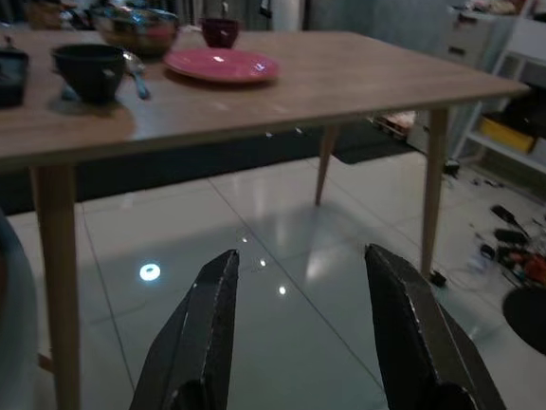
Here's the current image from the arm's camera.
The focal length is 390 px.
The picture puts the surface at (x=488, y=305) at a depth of 129 cm.
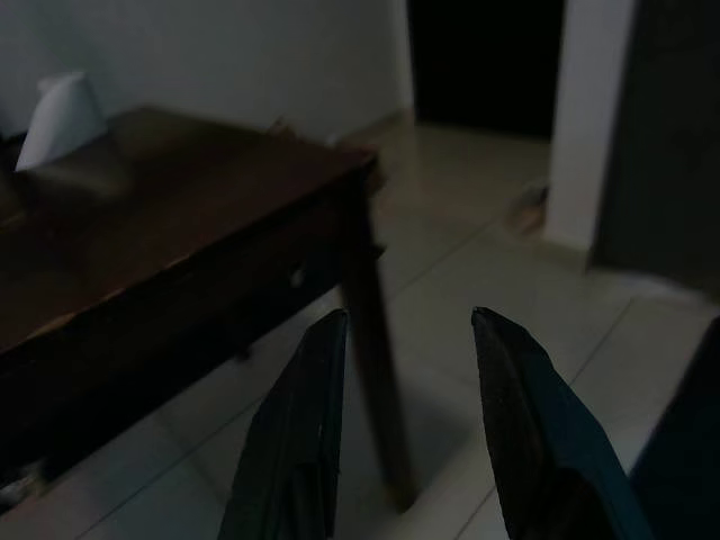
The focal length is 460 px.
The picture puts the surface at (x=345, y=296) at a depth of 52 cm.
